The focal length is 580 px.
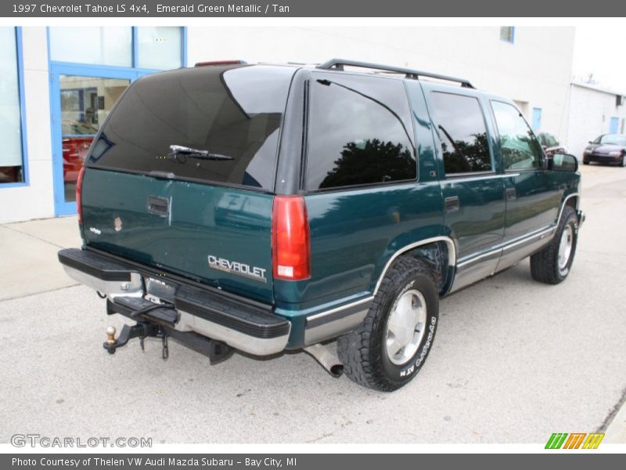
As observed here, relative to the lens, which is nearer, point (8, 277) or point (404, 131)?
point (404, 131)

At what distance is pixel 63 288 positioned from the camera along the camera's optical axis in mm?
5715

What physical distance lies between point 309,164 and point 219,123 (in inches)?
24.6

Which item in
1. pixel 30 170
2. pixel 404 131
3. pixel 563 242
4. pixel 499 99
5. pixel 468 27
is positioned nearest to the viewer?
pixel 404 131

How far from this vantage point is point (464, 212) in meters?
4.14

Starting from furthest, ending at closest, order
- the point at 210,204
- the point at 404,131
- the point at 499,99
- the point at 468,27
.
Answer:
the point at 468,27 → the point at 499,99 → the point at 404,131 → the point at 210,204

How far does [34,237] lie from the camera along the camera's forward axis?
7.60 m

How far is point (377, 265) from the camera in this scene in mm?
3367

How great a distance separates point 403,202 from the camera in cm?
352

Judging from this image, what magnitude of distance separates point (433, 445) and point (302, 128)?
6.11ft

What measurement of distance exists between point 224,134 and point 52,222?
6318 millimetres

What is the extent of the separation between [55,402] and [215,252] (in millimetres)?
1441

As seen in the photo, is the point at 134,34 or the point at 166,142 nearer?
the point at 166,142

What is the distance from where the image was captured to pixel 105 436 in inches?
126

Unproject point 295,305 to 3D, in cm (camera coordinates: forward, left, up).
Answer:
(296, 9, -36)

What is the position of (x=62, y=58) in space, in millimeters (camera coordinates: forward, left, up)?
(8852, 3822, 2689)

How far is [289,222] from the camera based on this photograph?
2873mm

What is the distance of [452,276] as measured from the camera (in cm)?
418

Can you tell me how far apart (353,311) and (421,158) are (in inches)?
46.1

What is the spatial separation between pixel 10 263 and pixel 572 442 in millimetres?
5813

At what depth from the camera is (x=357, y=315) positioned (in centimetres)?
329

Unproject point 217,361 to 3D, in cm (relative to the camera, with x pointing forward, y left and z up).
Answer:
(331, 54, -72)

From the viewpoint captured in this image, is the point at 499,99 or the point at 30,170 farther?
the point at 30,170
